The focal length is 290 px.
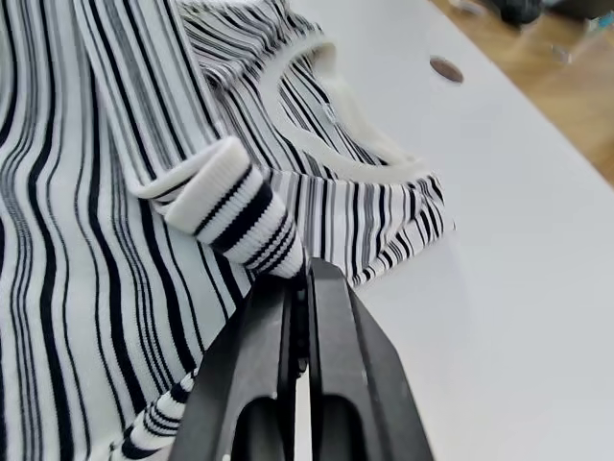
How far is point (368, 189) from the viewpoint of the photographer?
18.7 cm

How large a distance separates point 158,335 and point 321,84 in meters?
0.236

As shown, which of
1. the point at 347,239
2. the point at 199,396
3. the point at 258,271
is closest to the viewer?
the point at 199,396

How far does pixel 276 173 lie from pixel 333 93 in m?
0.125

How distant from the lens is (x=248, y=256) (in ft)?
0.229

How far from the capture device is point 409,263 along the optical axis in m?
0.187

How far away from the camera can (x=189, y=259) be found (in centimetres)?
11.1

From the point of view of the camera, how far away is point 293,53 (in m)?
0.254

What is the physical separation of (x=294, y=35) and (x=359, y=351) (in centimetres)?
29.5

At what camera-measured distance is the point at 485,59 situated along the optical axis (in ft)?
1.313

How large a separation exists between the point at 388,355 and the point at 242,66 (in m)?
0.240

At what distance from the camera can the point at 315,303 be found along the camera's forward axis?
6.8 cm

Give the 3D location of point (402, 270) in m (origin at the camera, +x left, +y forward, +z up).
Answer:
(-0.061, 0.182, -0.015)

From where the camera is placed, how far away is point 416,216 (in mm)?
192

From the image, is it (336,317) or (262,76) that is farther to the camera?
(262,76)

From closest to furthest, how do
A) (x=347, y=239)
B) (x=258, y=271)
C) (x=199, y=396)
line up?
(x=199, y=396) → (x=258, y=271) → (x=347, y=239)

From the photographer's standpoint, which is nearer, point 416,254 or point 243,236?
point 243,236

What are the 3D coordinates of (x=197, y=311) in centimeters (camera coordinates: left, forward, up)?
(3.9, 10.5, -2.3)

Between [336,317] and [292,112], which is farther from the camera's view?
[292,112]

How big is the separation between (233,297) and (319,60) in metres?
0.249

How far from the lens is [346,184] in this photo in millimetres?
183

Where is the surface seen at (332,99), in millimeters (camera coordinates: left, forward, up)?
(-23, 244, 123)

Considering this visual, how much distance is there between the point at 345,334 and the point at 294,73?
24.5 cm
